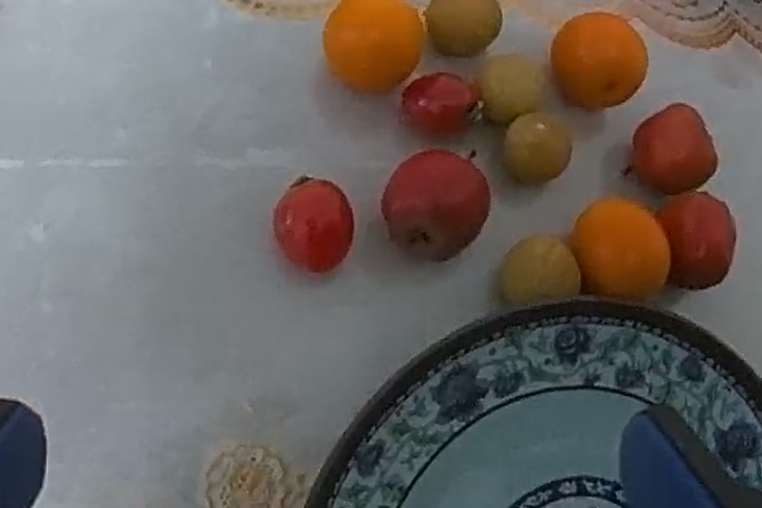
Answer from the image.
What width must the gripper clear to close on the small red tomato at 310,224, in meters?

about 0.024 m

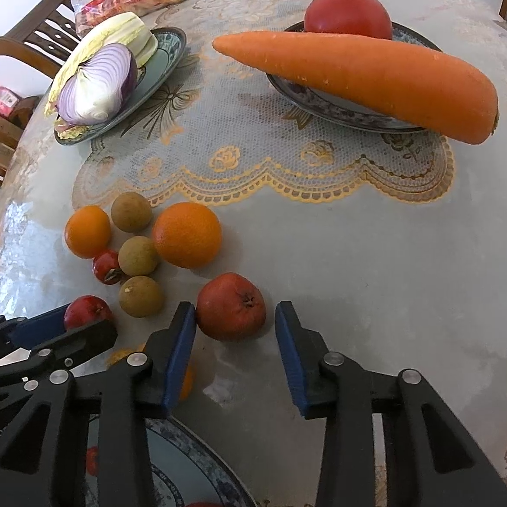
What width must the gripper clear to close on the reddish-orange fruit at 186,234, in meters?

about 0.036 m

